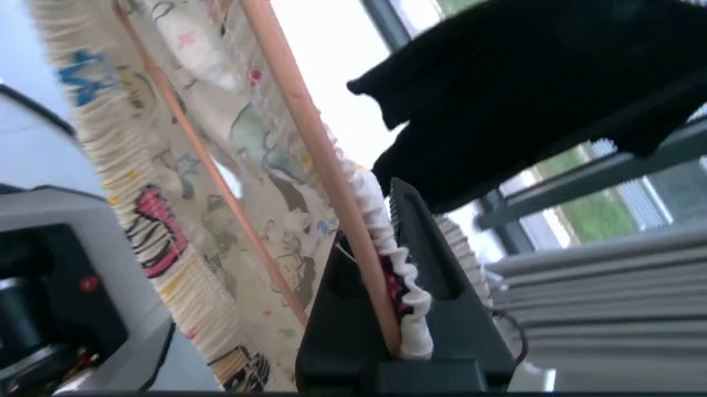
Given the spot at 91,302 and the spot at 523,310, return the one farther from the camera.
A. the spot at 91,302
B. the spot at 523,310
=> B
Given the spot at 574,247 and the spot at 69,328, return the one farther from the camera.
A. the spot at 574,247
B. the spot at 69,328
=> A
Given the spot at 479,162 and the spot at 563,381, return the one farther from the camera.
A. the spot at 479,162
B. the spot at 563,381
=> B
